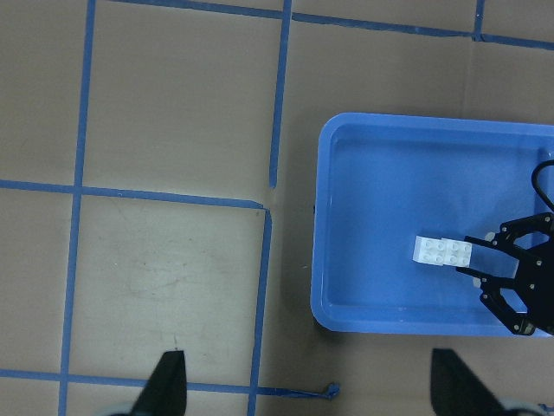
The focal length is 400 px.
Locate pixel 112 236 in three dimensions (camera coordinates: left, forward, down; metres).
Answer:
(0.213, 0.505, 0.036)

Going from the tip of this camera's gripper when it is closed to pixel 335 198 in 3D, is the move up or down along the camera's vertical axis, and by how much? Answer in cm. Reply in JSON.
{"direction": "up", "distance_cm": 6.9}

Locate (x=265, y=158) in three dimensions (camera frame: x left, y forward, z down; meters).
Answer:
(0.020, 0.510, -0.063)

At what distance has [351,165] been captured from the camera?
513 millimetres

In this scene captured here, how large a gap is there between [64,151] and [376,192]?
39.7cm

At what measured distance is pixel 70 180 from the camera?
1.641 ft

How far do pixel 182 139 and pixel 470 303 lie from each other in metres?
0.430

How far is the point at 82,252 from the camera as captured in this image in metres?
0.504

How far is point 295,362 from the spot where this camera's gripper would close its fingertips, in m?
0.387

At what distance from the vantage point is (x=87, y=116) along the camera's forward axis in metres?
0.498

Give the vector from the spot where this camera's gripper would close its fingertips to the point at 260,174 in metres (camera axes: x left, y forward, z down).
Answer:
(0.037, 0.350, -0.100)

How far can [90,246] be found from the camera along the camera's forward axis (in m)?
0.504

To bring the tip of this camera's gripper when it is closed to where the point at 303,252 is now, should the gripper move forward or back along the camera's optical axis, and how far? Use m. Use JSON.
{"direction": "forward", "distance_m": 0.355}

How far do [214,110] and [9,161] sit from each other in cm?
26.1

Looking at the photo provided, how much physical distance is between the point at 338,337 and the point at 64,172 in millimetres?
405

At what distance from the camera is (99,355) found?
510 millimetres

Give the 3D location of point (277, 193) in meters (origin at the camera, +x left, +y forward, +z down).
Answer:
(0.004, 0.512, -0.018)

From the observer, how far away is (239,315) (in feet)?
1.690

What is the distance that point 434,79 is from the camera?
1.689 ft

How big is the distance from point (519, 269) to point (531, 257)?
1.8 centimetres

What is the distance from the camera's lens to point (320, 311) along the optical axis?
48.8 centimetres

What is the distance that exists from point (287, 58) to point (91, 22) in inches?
9.73
